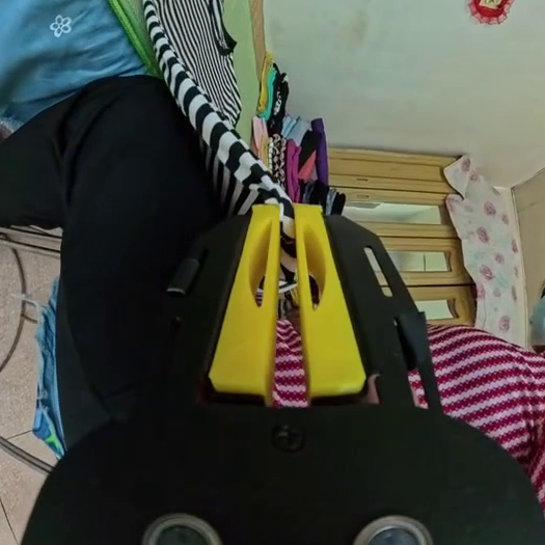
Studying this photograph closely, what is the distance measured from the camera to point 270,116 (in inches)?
47.76

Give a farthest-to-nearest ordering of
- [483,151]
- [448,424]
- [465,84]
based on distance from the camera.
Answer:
1. [483,151]
2. [465,84]
3. [448,424]

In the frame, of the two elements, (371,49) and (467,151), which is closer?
(371,49)

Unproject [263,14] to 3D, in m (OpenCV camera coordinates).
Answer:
(-0.062, -1.130, 0.957)

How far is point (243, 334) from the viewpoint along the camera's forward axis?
7.7 cm

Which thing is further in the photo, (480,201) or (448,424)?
(480,201)

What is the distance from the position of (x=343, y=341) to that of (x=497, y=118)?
229.6cm

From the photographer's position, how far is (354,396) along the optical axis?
0.07 m

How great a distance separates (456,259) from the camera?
1.88 meters

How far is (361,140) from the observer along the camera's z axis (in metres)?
1.97

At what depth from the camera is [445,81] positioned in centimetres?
123.3

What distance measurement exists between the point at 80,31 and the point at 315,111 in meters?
1.77

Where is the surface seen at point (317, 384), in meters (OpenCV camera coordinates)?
(0.010, 0.027, 0.068)

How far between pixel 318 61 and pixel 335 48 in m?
0.13

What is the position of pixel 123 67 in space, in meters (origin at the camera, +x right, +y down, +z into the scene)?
(-0.177, -0.222, 0.252)

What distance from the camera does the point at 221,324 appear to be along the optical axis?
0.260ft

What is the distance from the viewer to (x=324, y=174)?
65.76 inches

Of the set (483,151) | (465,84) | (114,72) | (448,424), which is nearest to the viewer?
(448,424)

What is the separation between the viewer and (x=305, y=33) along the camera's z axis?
107.1 cm

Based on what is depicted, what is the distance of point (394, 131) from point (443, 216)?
0.75 meters

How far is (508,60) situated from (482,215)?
1198 millimetres

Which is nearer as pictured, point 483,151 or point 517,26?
point 517,26

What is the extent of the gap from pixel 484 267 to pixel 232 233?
2.25 m
